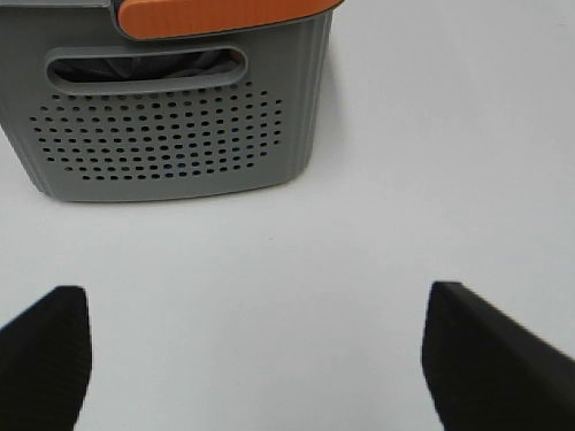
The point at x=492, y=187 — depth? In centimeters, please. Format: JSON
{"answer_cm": 47.6}
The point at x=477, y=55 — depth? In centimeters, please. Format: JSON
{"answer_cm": 58.3}
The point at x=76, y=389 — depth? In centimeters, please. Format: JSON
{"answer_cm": 11.2}
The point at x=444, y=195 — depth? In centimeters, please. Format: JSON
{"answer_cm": 46.9}
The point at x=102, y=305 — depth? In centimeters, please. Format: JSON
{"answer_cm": 39.7}
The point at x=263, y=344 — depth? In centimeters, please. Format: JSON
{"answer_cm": 38.5}
